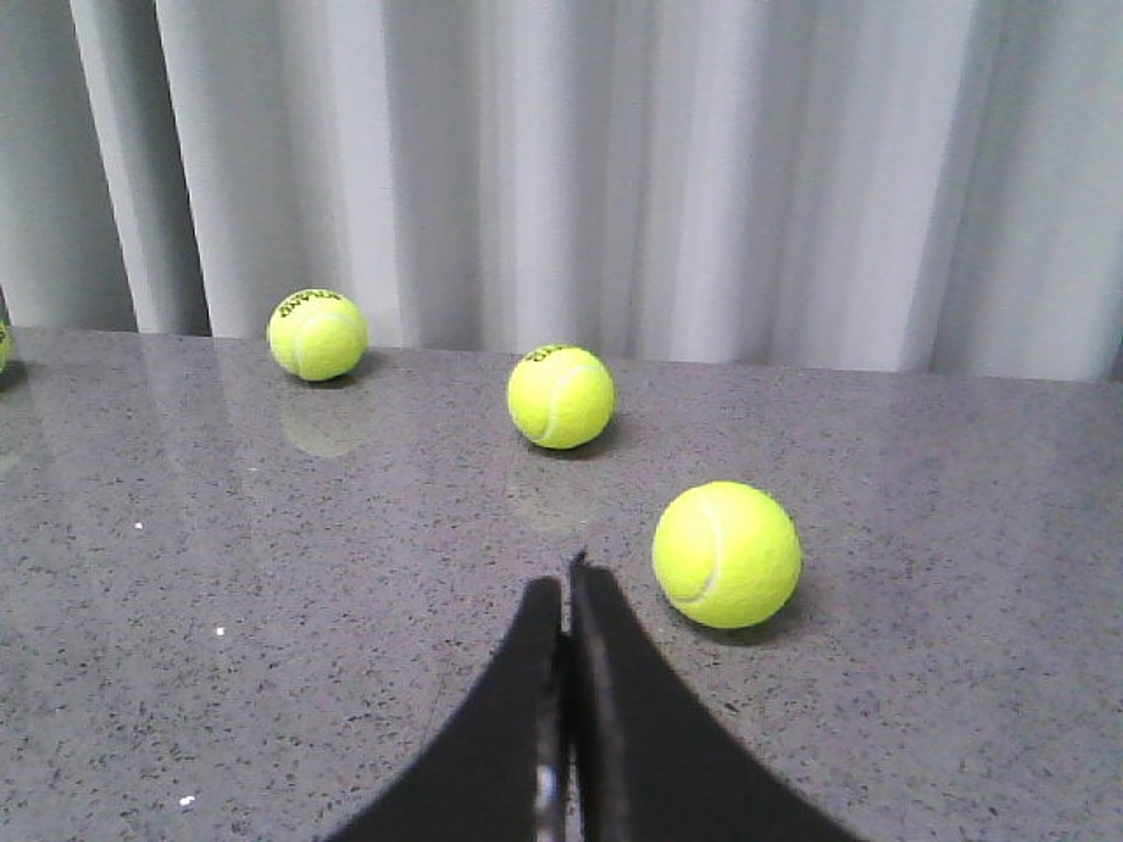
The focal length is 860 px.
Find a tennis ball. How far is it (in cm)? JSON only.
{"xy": [729, 555], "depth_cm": 37.2}
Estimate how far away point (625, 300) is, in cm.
70.6
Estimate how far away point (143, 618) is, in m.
0.406
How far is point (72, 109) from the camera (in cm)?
67.8
